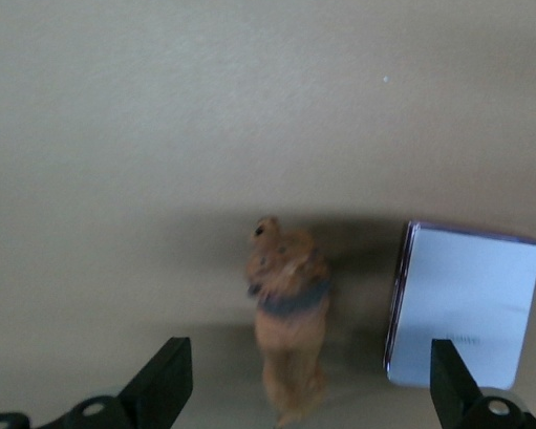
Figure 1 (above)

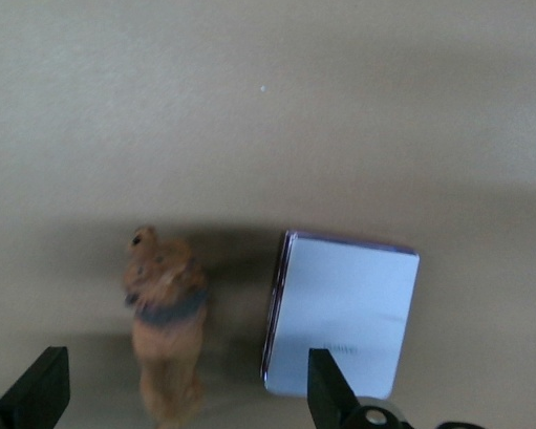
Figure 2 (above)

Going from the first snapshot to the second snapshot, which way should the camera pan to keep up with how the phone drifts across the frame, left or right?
Left.

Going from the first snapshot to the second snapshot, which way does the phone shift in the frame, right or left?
Left.

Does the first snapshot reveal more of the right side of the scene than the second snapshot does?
No.

